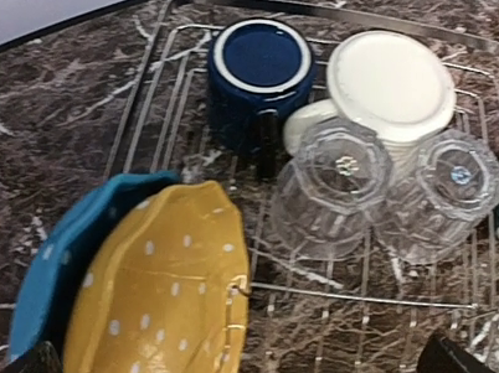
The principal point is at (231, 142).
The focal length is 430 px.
Prompt: How far is the dark blue mug from the fingertips along the camera's axes (x right, y up, z backward)? Express x, y, z in inches as the signed offset from the fingertips to it.
Response: 0.8, 4.4, -8.3

